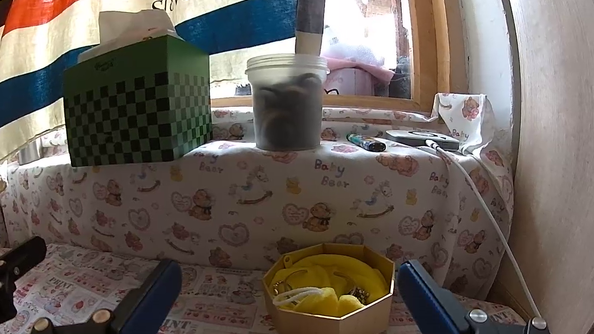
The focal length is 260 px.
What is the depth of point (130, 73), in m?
0.21
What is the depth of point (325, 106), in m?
0.38
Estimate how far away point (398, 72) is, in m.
0.42
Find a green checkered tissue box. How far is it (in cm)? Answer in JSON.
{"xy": [136, 102], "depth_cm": 22.0}
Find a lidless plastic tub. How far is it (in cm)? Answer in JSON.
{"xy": [286, 83], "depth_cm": 25.1}
